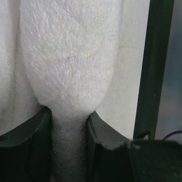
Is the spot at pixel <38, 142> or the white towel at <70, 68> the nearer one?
spot at pixel <38, 142>
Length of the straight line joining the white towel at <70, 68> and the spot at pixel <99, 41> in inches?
1.2
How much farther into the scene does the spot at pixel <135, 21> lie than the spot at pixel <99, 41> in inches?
6.6
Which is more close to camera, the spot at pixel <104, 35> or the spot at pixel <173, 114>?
spot at pixel <104, 35>
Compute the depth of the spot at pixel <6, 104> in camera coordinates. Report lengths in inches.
5.4
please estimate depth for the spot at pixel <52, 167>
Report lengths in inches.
4.7
